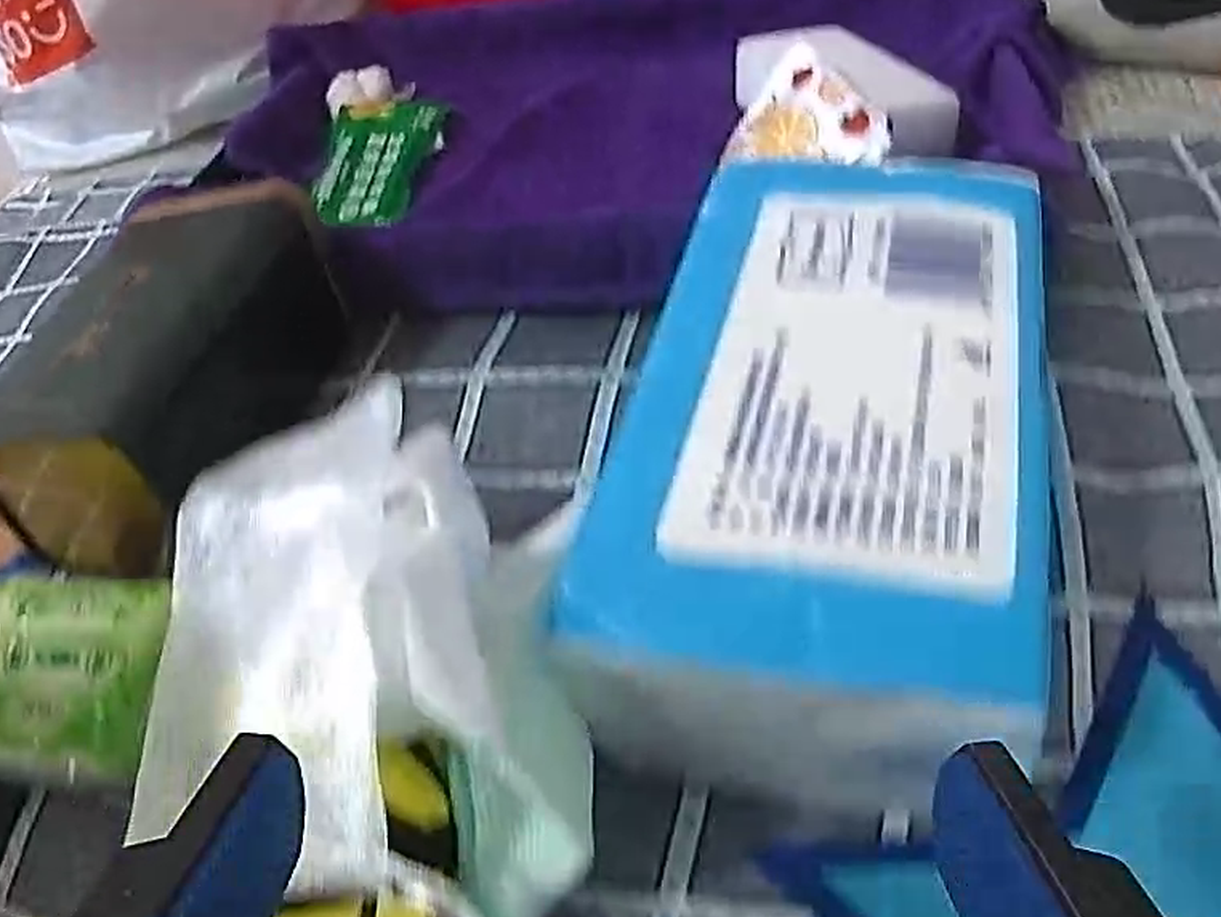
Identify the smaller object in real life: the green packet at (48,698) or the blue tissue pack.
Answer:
the green packet
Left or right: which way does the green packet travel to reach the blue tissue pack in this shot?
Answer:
right
